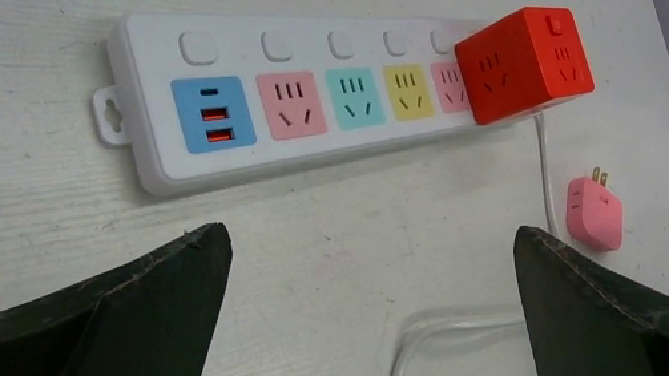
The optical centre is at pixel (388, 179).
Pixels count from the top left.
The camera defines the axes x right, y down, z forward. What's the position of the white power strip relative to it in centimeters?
[-7.5, -3.7, 24.2]
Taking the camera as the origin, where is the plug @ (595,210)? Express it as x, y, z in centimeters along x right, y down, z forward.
[18.1, 2.8, 45.8]
